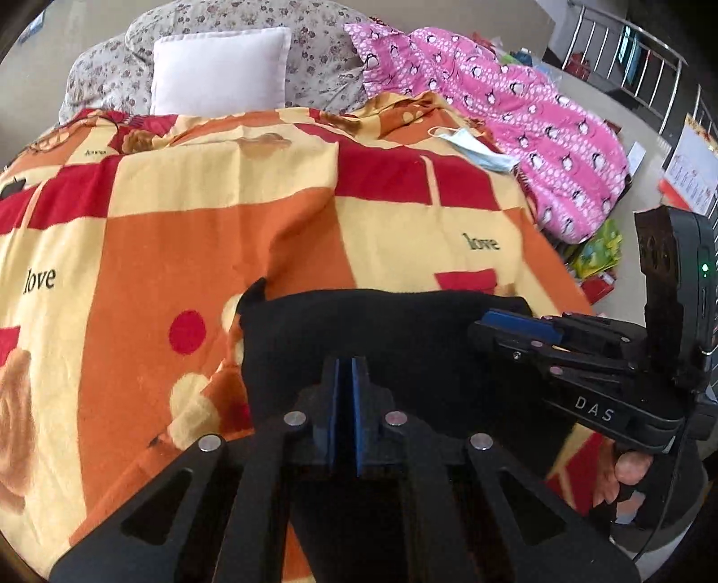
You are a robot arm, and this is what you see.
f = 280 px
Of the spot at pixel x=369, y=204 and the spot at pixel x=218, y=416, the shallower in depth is the spot at pixel x=218, y=416.
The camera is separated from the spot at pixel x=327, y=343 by 12.7cm.
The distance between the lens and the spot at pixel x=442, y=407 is 12.7cm.
